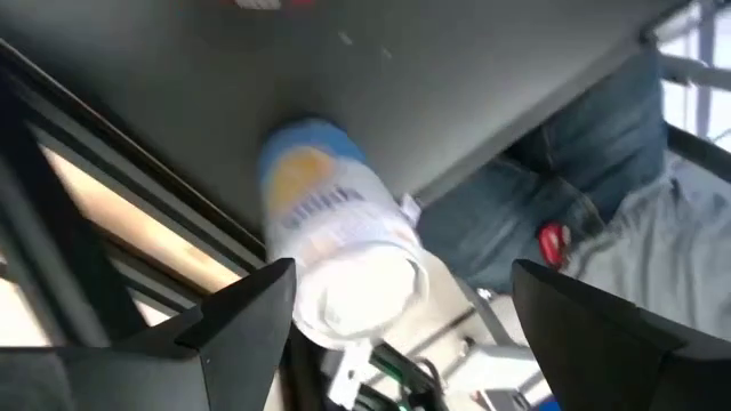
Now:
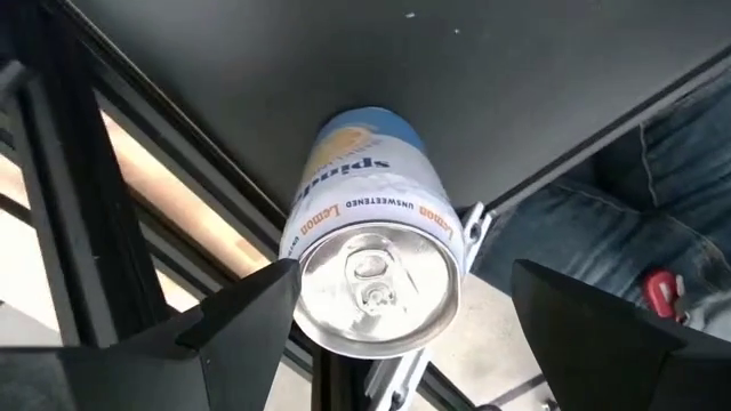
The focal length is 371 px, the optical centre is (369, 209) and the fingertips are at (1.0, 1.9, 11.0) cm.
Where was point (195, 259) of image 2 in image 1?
[147, 271]
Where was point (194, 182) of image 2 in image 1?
[140, 199]
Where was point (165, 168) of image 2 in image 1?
[109, 190]
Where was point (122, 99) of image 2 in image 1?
[59, 128]
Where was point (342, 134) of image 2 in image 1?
[299, 157]
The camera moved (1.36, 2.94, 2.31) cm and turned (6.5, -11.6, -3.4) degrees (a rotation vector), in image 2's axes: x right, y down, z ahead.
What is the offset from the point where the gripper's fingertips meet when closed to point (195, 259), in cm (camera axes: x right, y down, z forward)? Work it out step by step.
In image 1: (147, 271)
Lens distortion: small
Corrected for the turn = (147, 271) rotated by (-6.5, 11.6, 3.4) degrees = (231, 297)
Disparity in y = 297 - 259 = 38 px
Pixels from centre = 297 - 209 = 88 px
Depth = (focal length × move down - pixels from centre × move ahead) / disparity = (371 × 2.94 - 88 × 2.31) / 38 = (1090.74 - 203.28) / 38 = 887.46 / 38 = 23.4 cm
Right of the camera = (x - centre x) × depth / focal length = (195 - 369) × 23.4 / 371 = -11.0 cm
Down from the camera = (y - centre y) × depth / focal length = (259 - 209) × 23.4 / 371 = 3.2 cm
From the fingertips = (right, down, depth) - fingertips = (-11.0, 3.2, 23.4) - (1.0, 1.9, 11.0) = (-12.0, 1.3, 12.4) cm
Would the fingertips close on that exact spot? no
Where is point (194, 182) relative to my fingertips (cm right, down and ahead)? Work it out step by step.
In image 1: (140, 199)
Lens distortion: small
Corrected for the turn = (140, 199) rotated by (-6.5, 11.6, 3.4) degrees = (233, 230)
Disparity in y = 230 - 182 = 48 px
Pixels from centre = 230 - 209 = 21 px
Depth = (focal length × move down - pixels from centre × move ahead) / disparity = (371 × 2.94 - 21 × 2.31) / 48 = (1090.74 - 48.51) / 48 = 1042.23 / 48 = 21.7 cm
Right of the camera = (x - centre x) × depth / focal length = (194 - 369) × 21.7 / 371 = -10.2 cm
Down from the camera = (y - centre y) × depth / focal length = (182 - 209) × 21.7 / 371 = -1.6 cm
From the fingertips = (right, down, depth) - fingertips = (-10.2, -1.6, 21.7) - (1.0, 1.9, 11.0) = (-11.2, -3.5, 10.7) cm
Would the fingertips close on that exact spot? no
